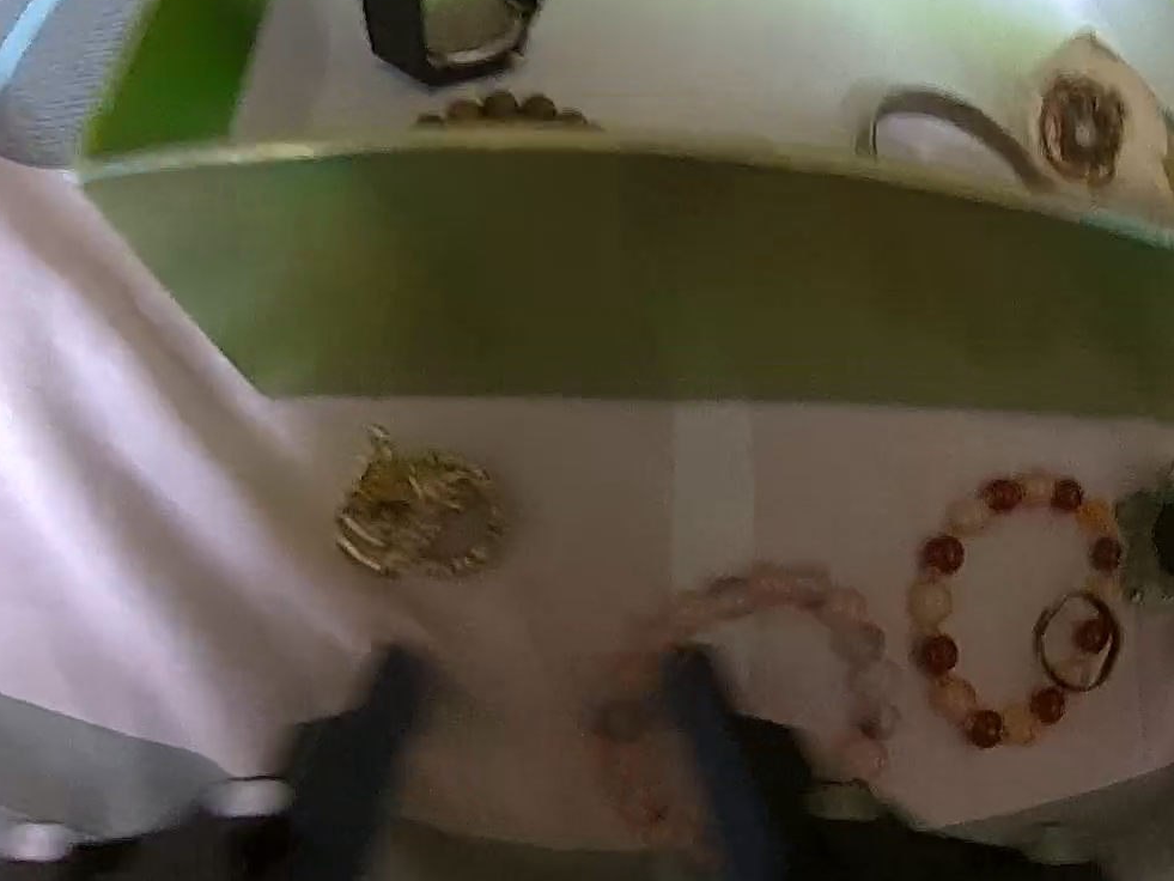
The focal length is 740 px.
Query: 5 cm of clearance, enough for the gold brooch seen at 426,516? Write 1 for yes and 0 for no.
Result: 1
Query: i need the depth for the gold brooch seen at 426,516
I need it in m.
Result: Around 0.123 m.
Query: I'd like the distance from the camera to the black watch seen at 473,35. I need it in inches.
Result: Somewhere near 5.8 in.
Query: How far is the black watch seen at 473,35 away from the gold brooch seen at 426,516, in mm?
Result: roughly 111 mm
